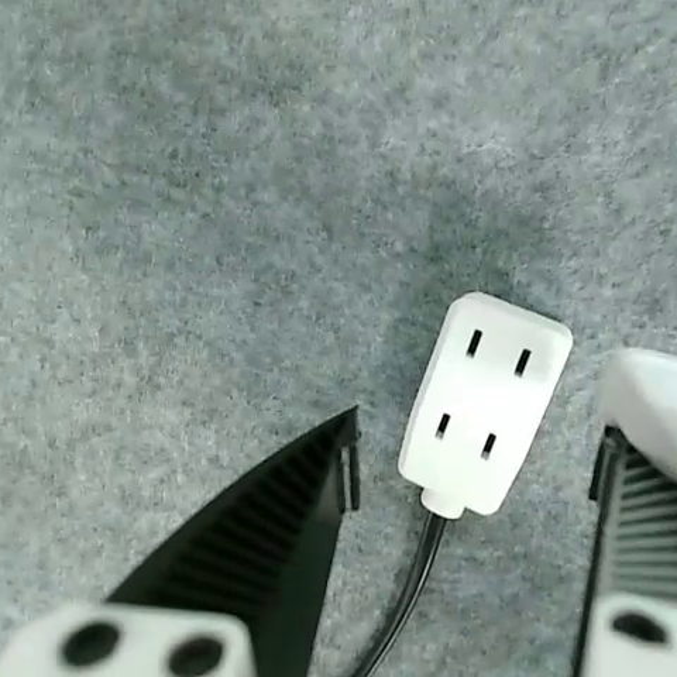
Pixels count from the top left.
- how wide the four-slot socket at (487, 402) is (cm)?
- 3.2 cm
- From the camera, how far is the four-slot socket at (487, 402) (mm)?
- 165 mm
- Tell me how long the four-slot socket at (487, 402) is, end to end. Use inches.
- 2.4 in
